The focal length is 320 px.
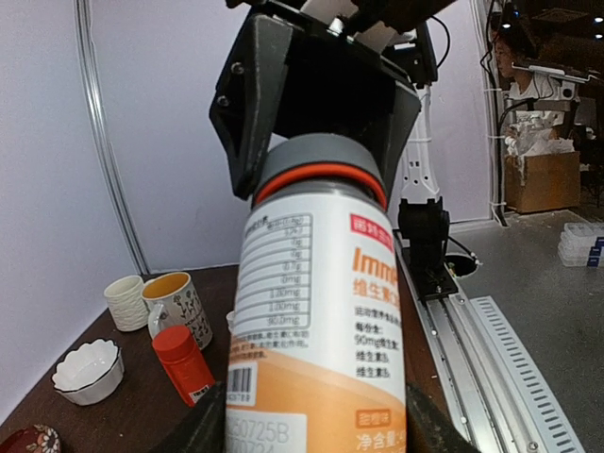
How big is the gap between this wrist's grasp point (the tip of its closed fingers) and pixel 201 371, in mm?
322

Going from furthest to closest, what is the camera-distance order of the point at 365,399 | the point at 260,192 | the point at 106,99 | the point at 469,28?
1. the point at 106,99
2. the point at 469,28
3. the point at 260,192
4. the point at 365,399

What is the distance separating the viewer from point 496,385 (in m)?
0.303

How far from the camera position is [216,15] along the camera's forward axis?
0.628 meters

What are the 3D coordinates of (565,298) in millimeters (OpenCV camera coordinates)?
(415, 101, 396)

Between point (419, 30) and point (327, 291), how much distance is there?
18.97 inches

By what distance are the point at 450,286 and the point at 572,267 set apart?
26.1 centimetres

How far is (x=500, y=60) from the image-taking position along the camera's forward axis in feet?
1.869

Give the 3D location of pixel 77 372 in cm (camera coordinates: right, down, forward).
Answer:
(-41.4, 24.1, 42.5)

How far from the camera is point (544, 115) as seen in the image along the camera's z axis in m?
0.611

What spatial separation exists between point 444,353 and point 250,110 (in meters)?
0.397

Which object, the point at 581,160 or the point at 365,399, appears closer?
the point at 365,399

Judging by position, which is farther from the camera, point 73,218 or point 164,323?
point 73,218

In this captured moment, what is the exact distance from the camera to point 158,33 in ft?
2.131

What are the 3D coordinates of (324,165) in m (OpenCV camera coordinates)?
(0.004, -0.022, 0.097)

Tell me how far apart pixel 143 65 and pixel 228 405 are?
0.894 meters

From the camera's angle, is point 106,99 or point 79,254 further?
point 106,99

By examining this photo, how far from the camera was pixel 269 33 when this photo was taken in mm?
113

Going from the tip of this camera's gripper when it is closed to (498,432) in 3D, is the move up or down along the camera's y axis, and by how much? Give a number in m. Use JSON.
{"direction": "down", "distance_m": 0.152}

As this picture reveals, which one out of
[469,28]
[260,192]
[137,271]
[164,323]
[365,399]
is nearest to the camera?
[365,399]

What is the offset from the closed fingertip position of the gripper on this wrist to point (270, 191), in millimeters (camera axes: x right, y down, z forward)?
(-14, -68, 8)

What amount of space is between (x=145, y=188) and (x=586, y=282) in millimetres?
1055

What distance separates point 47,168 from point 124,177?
0.831 feet

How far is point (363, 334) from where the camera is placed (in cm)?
7.3

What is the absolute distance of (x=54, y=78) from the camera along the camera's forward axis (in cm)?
56.7

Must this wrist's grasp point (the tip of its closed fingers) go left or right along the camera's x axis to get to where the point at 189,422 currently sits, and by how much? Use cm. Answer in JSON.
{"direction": "left", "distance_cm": 3.2}

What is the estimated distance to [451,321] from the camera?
44.1cm
